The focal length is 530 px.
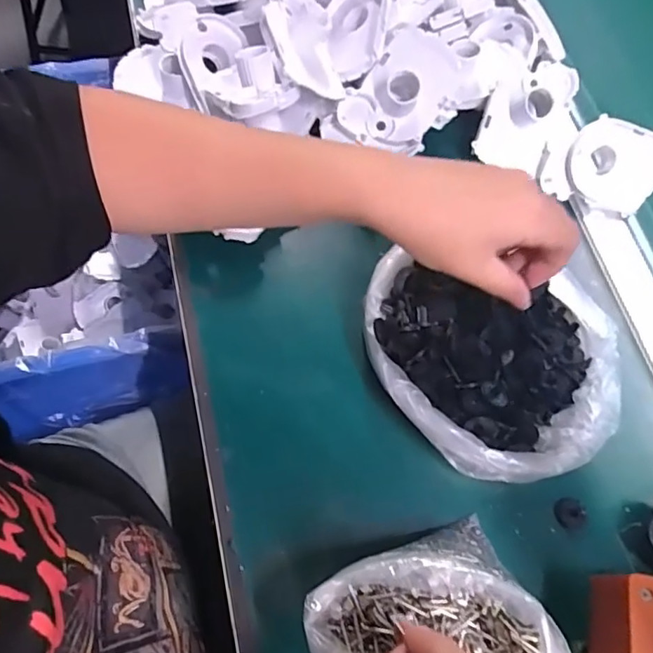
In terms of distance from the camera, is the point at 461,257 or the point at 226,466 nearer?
the point at 461,257

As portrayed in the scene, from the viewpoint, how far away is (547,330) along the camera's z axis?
1.264ft

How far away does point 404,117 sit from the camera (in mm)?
454

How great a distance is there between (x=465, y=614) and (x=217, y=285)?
283 mm

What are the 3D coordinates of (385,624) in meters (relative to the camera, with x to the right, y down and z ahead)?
(0.030, 0.151, 0.255)

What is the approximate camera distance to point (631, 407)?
0.400 m

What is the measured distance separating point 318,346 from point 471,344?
0.117 meters

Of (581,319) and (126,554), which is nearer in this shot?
(126,554)

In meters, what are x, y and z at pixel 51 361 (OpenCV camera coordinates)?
(-0.277, 0.037, 0.533)

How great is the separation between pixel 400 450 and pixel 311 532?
0.089 metres

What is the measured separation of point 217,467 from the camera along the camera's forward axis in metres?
0.357

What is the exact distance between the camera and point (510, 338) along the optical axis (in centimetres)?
37.6

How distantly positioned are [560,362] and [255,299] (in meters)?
0.230

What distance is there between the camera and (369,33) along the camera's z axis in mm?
455

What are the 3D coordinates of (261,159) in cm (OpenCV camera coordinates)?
(-3.3, -8.4, 28.5)

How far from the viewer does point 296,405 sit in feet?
1.288

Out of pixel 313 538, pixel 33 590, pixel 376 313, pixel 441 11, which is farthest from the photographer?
pixel 441 11

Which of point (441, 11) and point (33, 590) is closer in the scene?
point (33, 590)

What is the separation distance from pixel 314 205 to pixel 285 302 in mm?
140

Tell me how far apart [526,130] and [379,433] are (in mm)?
290

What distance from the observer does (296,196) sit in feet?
0.969

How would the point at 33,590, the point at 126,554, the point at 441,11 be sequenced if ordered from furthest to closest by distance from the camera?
the point at 441,11
the point at 126,554
the point at 33,590

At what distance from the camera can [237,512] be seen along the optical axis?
0.344 metres
